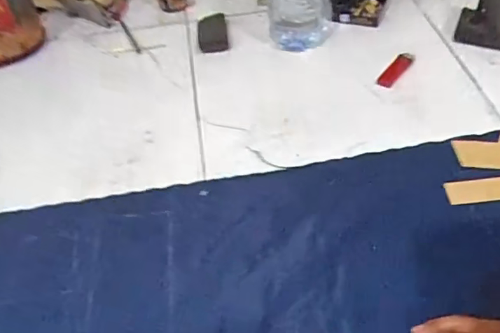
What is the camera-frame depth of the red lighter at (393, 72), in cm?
73.5
